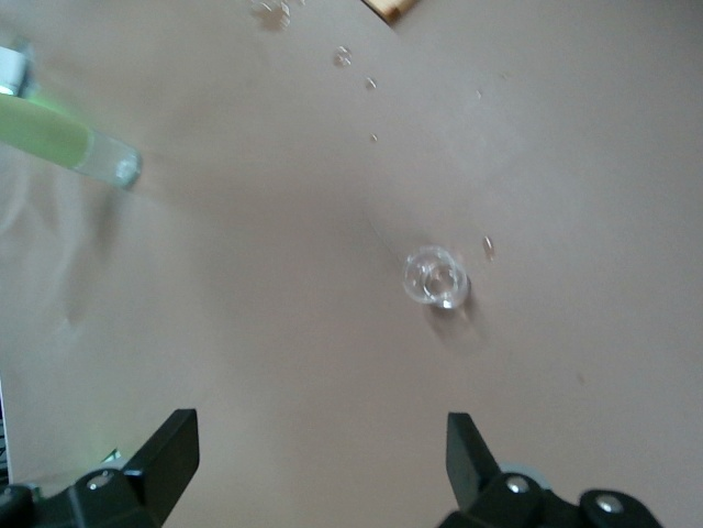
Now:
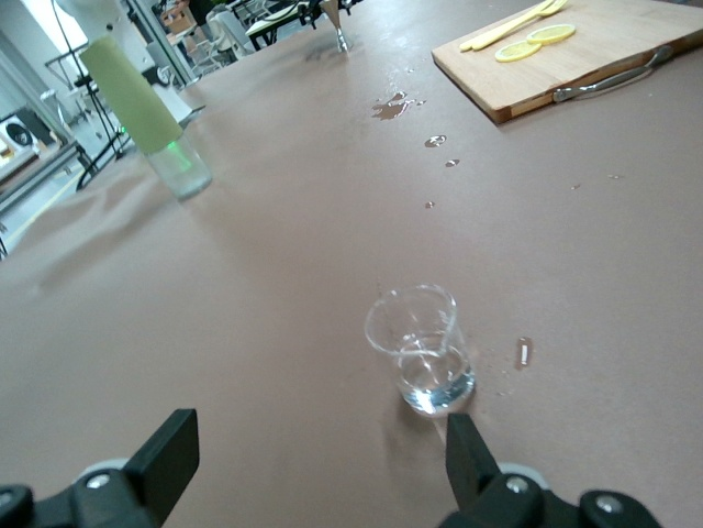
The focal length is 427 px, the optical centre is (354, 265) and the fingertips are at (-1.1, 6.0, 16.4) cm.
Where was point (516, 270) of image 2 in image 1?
[464, 186]
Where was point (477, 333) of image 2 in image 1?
[456, 243]
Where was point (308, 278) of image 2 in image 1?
[313, 235]
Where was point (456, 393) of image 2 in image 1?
[459, 288]
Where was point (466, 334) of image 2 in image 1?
[451, 249]
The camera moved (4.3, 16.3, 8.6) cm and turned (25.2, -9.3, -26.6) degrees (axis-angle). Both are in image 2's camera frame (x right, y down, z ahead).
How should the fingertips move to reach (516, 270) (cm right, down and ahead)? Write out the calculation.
In image 1: (464, 186)
Lens distortion: small
Corrected for the turn = (464, 186) rotated by (-25.2, 9.3, 26.6) degrees = (528, 454)
Disparity in y = 454 − 270 = 184 px
Pixels from centre = 454 − 265 = 189 px
Depth = (focal length × move down − pixels from centre × move ahead) ÷ disparity = (427 × 16.3 − 189 × 8.6) ÷ 184 = (6960.1 − 1625.4) ÷ 184 = 5334.7 ÷ 184 = 29.0 cm
Right of the camera = (x − centre x) × depth ÷ focal length = (516 − 354) × 29.0 ÷ 427 = 11.0 cm
Down from the camera = (y − centre y) × depth ÷ focal length = (270 − 265) × 29.0 ÷ 427 = 0.3 cm
From the fingertips = (right, down, depth) − fingertips = (11.0, 0.3, 29.0) − (-1.1, 6.0, 16.4) = (12.1, -5.7, 12.6) cm
Between the fingers? no
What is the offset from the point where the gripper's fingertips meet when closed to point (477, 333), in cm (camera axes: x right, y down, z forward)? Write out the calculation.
In image 1: (456, 243)
Lens distortion: small
Corrected for the turn = (456, 243) rotated by (-25.2, 9.3, 26.6) degrees = (498, 514)
Disparity in y = 514 − 333 = 181 px
Pixels from centre = 514 − 265 = 249 px
Depth = (focal length × move down − pixels from centre × move ahead) ÷ disparity = (427 × 16.3 − 249 × 8.6) ÷ 181 = (6960.1 − 2141.4) ÷ 181 = 4818.7 ÷ 181 = 26.6 cm
Right of the camera = (x − centre x) × depth ÷ focal length = (477 − 354) × 26.6 ÷ 427 = 7.7 cm
Down from the camera = (y − centre y) × depth ÷ focal length = (333 − 265) × 26.6 ÷ 427 = 4.2 cm
From the fingertips = (right, down, depth) − fingertips = (7.7, 4.2, 26.6) − (-1.1, 6.0, 16.4) = (8.8, -1.8, 10.2) cm
Between the fingers? no
